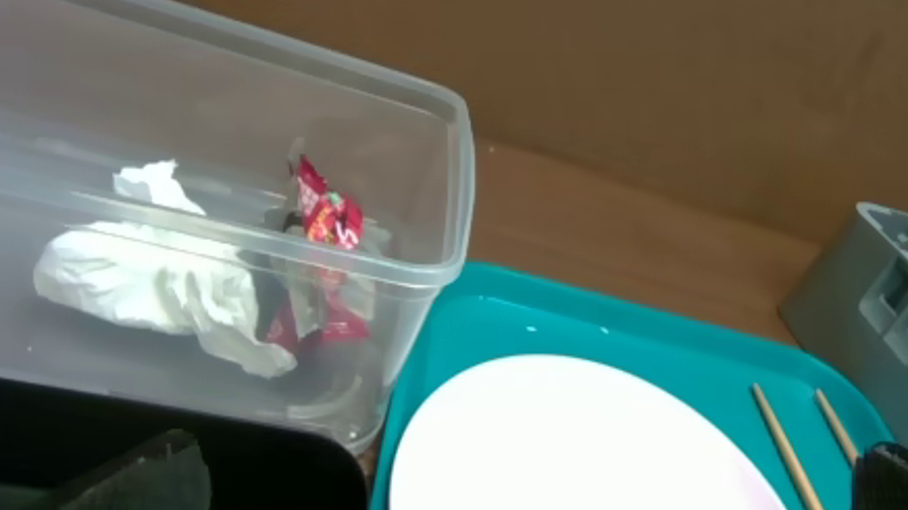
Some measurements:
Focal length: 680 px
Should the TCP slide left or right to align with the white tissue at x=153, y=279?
Confirmed: left.
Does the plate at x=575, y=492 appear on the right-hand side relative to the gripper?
Yes
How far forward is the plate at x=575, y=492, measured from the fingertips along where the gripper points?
Close to 14.8cm.
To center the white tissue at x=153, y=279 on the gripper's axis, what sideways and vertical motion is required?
You'd move 15.7cm to the left and 6.9cm down.
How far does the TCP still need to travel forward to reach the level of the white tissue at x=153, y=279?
It's 17.0cm.
